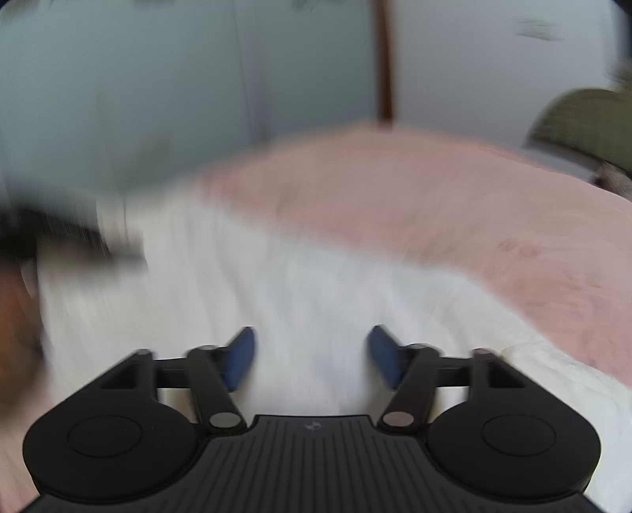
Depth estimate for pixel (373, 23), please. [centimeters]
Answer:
102.0 cm
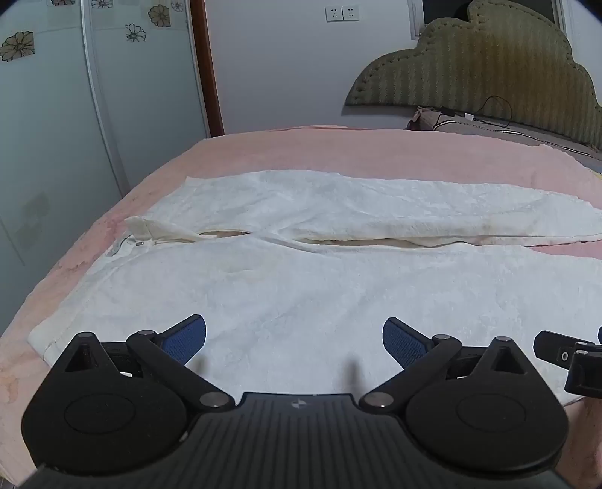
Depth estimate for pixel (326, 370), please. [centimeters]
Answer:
17.6 cm
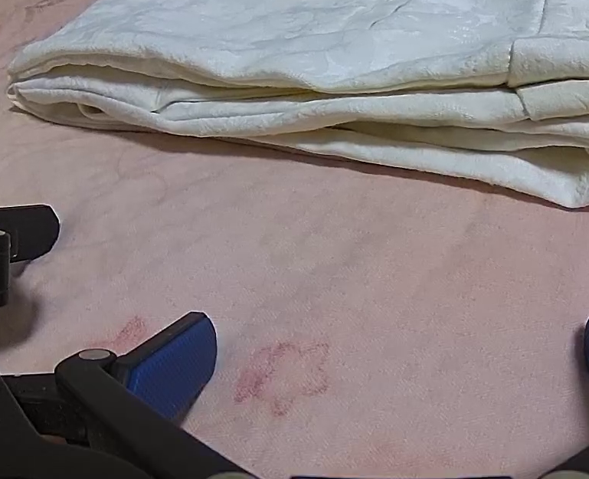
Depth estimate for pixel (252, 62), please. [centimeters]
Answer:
20.7 cm
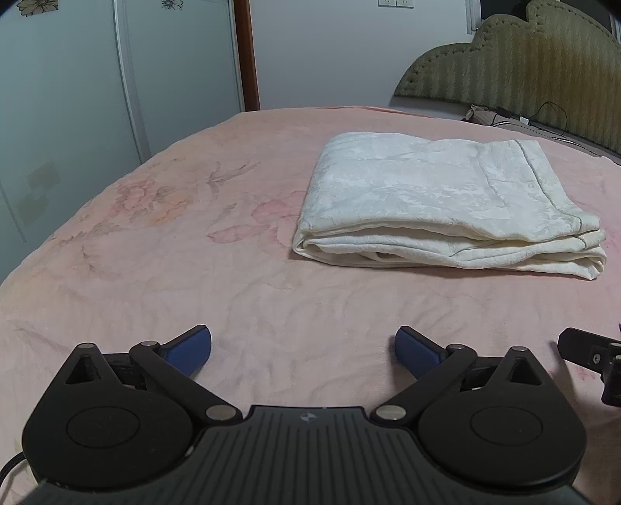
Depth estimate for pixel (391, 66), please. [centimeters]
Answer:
110.9 cm
